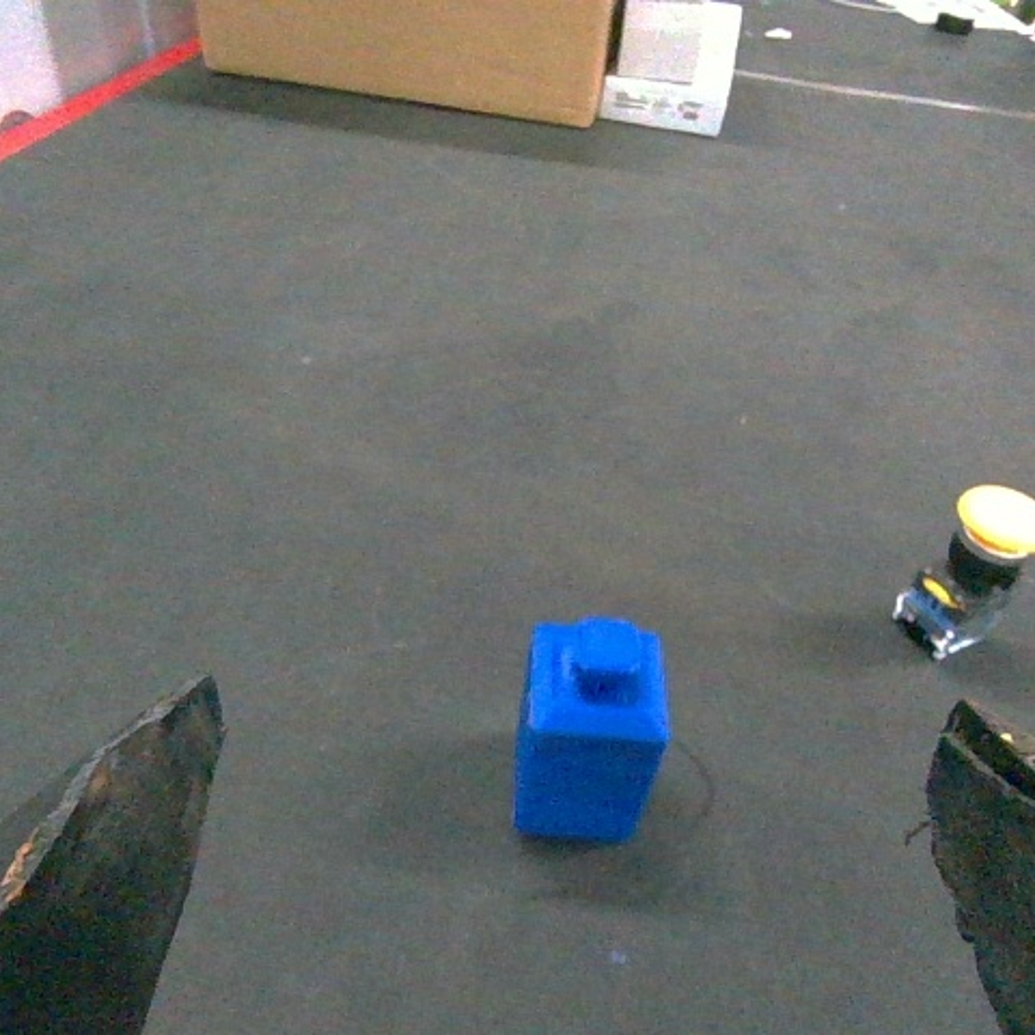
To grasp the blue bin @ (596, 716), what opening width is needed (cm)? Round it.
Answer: about 5 cm
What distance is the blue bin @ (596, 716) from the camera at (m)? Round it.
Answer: about 0.29 m
